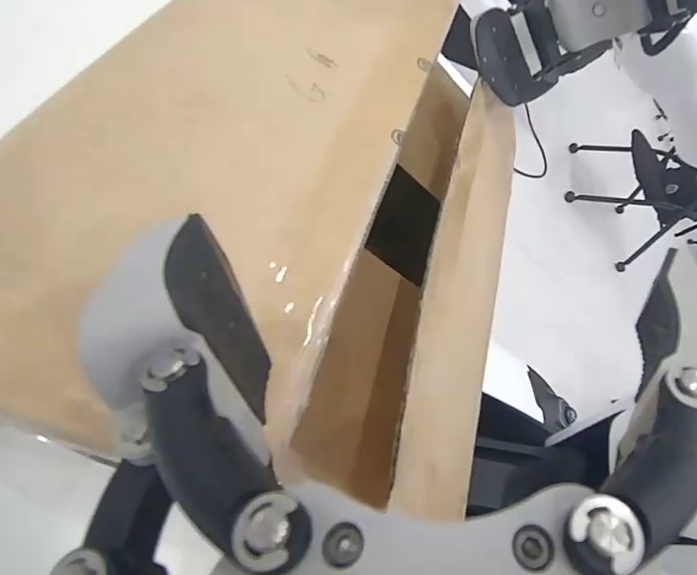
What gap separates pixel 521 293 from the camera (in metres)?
1.818

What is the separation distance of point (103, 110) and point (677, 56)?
0.449 metres

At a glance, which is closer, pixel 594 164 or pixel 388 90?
pixel 388 90

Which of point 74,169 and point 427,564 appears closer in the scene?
point 427,564

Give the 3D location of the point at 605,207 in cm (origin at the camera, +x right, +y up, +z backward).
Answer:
(152.2, 46.0, -244.5)

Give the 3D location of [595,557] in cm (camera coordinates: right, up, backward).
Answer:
(2.9, -3.3, -5.2)

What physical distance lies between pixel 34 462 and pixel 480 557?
287mm

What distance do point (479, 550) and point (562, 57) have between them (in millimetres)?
299

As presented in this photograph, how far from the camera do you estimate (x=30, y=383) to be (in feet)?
0.454

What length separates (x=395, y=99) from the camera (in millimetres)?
223

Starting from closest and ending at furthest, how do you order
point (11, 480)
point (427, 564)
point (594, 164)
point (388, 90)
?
point (427, 564), point (388, 90), point (11, 480), point (594, 164)

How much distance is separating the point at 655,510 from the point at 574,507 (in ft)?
0.040

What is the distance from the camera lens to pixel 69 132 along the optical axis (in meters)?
0.162

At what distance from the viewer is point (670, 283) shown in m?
0.094

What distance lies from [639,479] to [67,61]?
39.8 cm

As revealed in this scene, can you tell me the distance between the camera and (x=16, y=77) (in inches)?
11.99

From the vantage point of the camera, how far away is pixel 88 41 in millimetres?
334

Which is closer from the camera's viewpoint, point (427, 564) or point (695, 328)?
point (427, 564)

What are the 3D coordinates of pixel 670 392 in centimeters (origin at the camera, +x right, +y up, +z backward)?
(5.7, -2.0, -7.4)

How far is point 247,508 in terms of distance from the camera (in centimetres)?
6.6

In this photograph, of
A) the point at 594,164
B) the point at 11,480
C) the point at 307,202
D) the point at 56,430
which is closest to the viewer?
the point at 56,430

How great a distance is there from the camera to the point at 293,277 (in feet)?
0.570

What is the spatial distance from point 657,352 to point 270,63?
0.194 m
